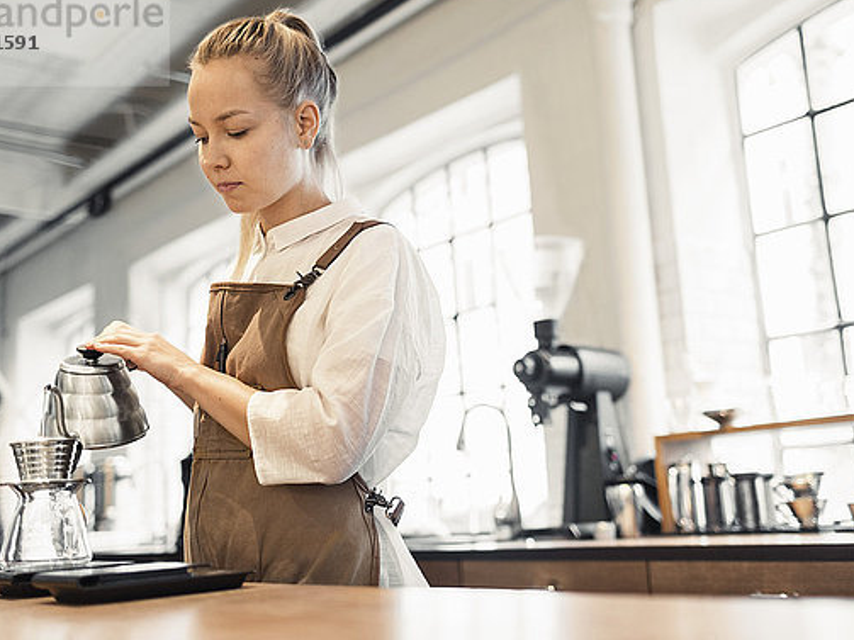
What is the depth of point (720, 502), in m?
3.033
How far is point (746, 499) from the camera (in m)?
2.986
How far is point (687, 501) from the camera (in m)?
3.096
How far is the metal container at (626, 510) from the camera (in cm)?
317.0
